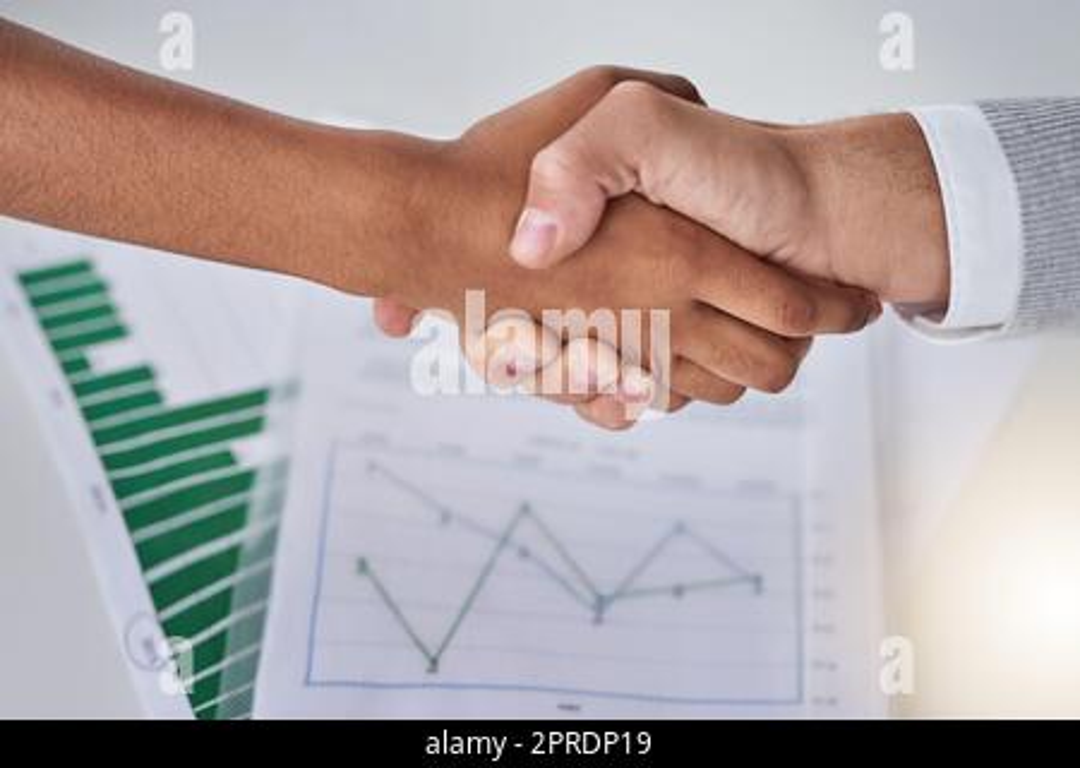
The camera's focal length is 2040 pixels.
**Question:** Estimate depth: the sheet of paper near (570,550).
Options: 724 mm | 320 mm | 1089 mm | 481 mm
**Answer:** 724 mm

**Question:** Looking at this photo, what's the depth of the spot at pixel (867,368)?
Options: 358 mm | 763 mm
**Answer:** 763 mm

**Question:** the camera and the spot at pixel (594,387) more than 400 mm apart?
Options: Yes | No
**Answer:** Yes

